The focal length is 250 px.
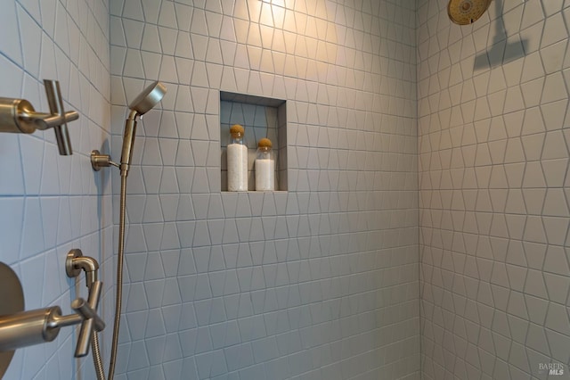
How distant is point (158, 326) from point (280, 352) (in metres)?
0.49

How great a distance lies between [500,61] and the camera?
39.0 inches

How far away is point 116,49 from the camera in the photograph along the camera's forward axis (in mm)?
808

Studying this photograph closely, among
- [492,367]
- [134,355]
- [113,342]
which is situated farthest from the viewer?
[492,367]

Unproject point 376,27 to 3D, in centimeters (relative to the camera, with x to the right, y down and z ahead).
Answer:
(45, -80, 123)

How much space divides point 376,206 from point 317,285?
0.48 metres

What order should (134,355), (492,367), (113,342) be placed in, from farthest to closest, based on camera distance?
1. (492,367)
2. (134,355)
3. (113,342)

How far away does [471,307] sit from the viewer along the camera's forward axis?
3.63 feet

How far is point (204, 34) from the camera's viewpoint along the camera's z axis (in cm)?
91

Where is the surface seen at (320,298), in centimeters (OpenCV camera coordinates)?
(16, 48, 111)

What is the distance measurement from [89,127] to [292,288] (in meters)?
0.89

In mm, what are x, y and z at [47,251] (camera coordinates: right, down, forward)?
(-419, 109, 441)

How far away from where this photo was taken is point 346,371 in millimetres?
1158

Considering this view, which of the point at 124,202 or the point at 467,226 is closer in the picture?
the point at 124,202

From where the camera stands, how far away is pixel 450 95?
1182 mm

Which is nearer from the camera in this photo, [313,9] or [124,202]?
[124,202]

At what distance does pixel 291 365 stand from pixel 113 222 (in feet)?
2.94

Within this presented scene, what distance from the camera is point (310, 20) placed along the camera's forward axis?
108 cm

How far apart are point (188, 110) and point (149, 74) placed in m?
0.16

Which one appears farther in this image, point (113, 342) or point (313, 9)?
point (313, 9)

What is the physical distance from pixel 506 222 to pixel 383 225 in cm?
47

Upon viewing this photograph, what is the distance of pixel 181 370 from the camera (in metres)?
0.89

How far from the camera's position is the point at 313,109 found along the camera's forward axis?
1.09 metres
